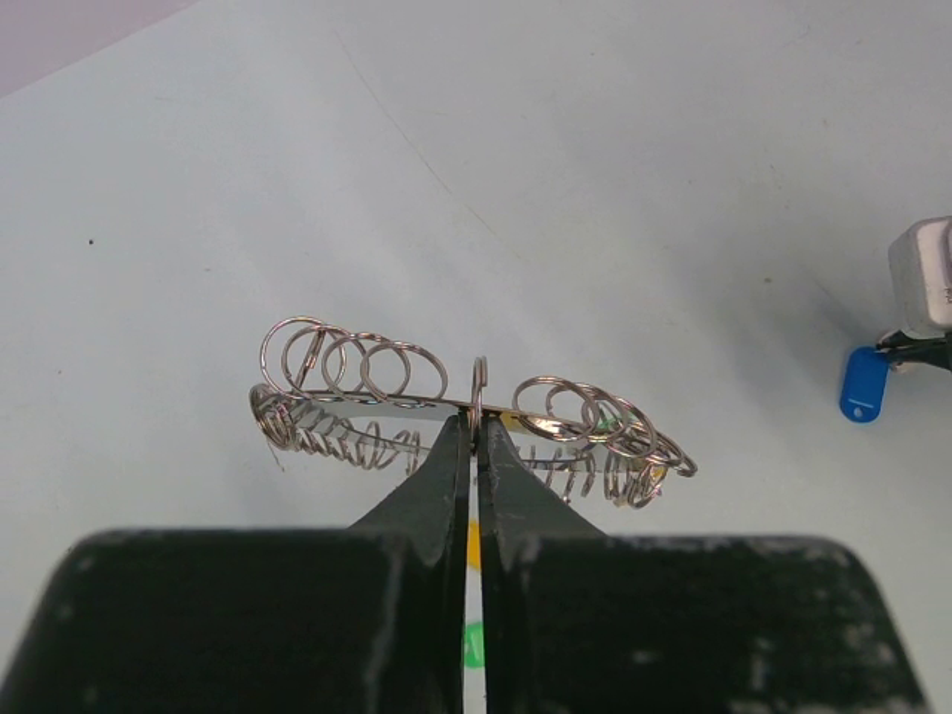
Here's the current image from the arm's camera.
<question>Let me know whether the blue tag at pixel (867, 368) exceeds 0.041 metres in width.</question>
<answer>No</answer>
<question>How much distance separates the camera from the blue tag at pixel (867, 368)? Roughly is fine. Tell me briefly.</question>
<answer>0.35 metres.</answer>
